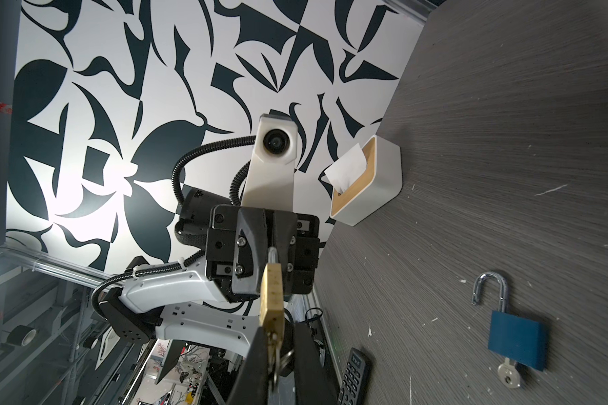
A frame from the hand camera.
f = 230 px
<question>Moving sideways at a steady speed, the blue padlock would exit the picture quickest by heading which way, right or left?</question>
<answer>right</answer>
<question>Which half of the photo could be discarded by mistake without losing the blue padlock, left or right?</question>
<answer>left</answer>
